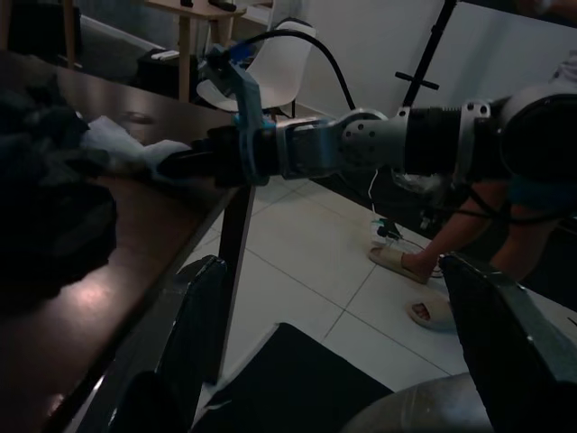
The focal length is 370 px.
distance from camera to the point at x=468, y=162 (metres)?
0.306
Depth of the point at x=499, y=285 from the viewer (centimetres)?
8.2
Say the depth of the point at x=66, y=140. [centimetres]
34.1
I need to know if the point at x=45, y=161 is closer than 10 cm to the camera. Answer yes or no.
No
